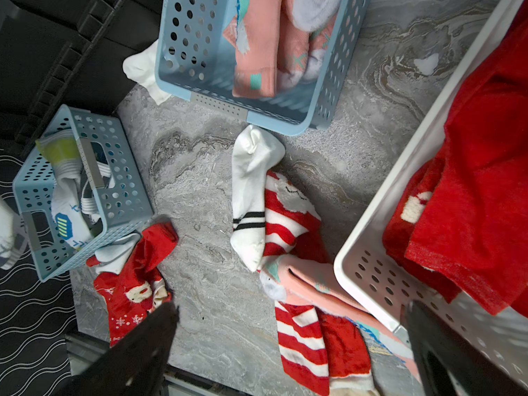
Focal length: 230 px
Operator: When swapping the red sock at (133, 292) and the red-and-white striped fabric sock at (326, 361), which object travels toward the left of the frame: the red sock at (133, 292) or the red-and-white striped fabric sock at (326, 361)?
Robot: the red-and-white striped fabric sock
Operator: Would shifting the gripper slightly rightward, as seen by the camera, bring it nearer to the red sock at (133, 292)?
Robot: no
